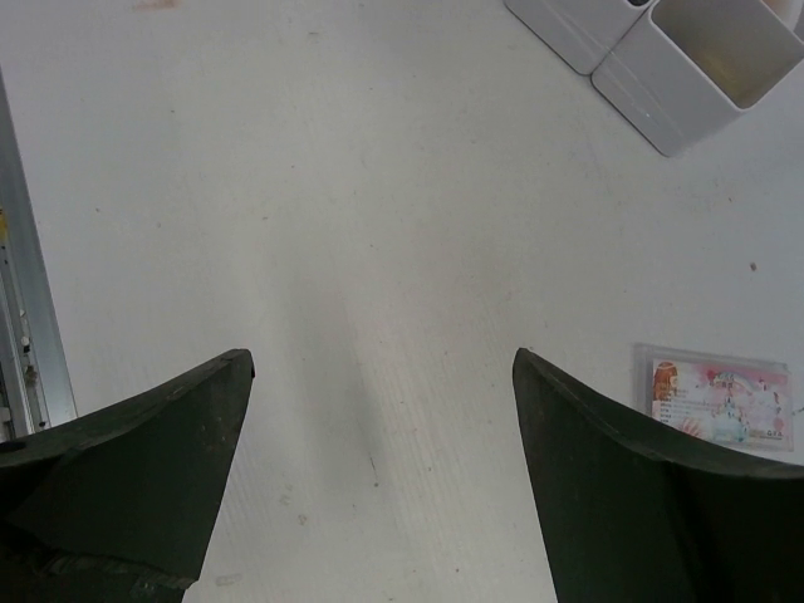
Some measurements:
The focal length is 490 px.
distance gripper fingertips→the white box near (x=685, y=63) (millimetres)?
approx. 307 millimetres

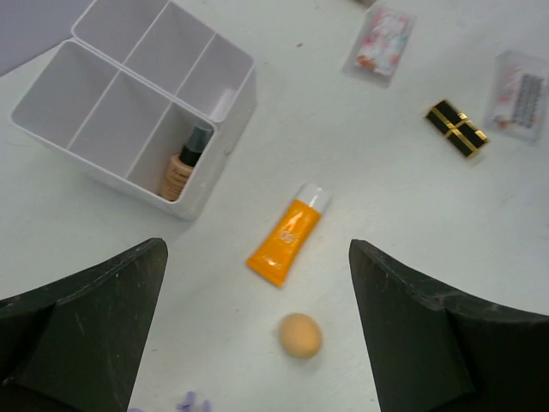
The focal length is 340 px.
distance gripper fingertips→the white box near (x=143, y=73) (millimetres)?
approx. 286 millimetres

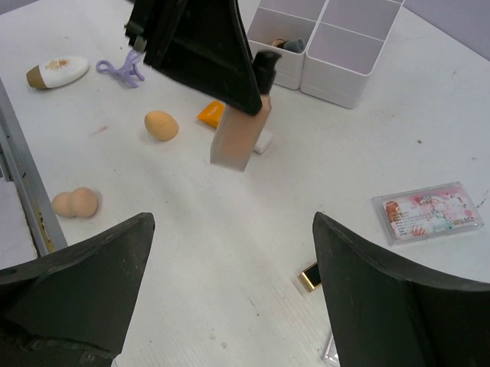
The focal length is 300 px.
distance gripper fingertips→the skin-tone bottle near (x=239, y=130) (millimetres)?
approx. 103 millimetres

